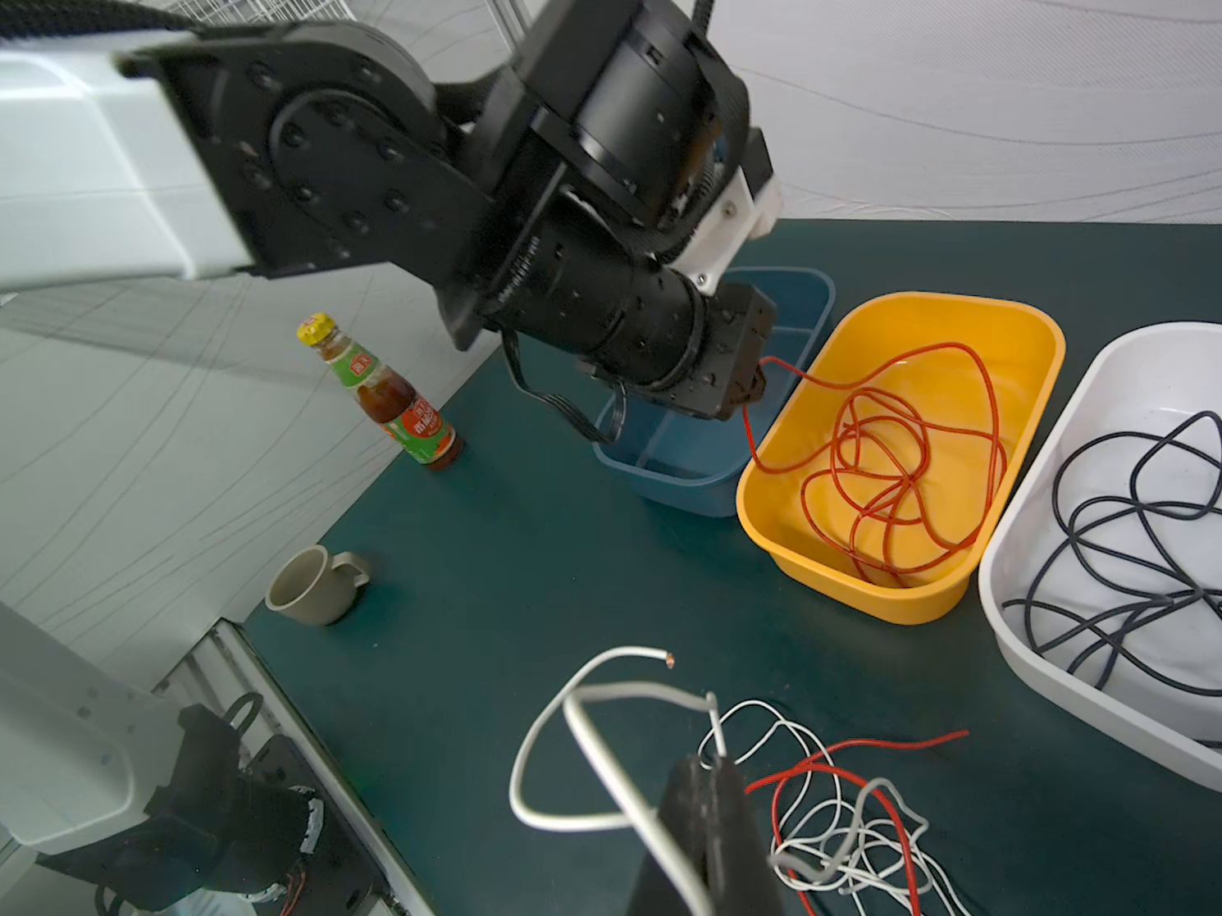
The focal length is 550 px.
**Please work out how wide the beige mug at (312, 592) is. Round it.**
Approx. 3 inches

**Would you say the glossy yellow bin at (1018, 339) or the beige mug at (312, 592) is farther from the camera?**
The beige mug

